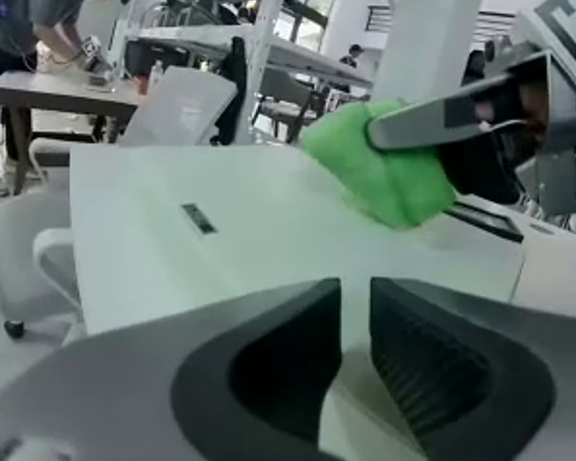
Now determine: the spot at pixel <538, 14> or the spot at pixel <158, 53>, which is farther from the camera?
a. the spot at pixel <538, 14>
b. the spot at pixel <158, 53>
b. the spot at pixel <158, 53>
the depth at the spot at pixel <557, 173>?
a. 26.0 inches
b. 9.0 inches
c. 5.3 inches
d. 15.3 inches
c. 5.3 inches
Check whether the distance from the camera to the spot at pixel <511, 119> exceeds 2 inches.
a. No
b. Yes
b. Yes
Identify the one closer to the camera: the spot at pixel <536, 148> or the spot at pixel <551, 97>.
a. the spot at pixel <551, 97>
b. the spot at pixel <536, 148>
a. the spot at pixel <551, 97>
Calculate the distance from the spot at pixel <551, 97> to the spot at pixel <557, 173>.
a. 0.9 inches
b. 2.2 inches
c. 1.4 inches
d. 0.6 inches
b. 2.2 inches
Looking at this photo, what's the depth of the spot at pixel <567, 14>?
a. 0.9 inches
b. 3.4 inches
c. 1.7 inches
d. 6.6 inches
b. 3.4 inches
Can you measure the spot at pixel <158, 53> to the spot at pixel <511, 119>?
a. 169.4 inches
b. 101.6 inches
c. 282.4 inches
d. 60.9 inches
b. 101.6 inches
